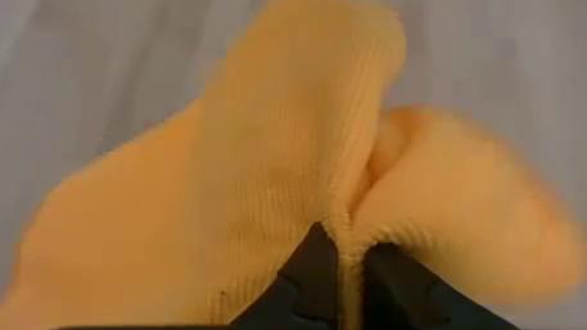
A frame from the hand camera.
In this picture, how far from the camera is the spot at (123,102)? Roughly 23 cm
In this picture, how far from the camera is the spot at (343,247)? Roughly 9 cm
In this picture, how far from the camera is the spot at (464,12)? Roughly 28 cm
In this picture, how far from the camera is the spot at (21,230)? Roughly 19 cm
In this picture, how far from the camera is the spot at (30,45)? Roughly 24 cm
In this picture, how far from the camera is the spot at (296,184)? Roughly 12 cm
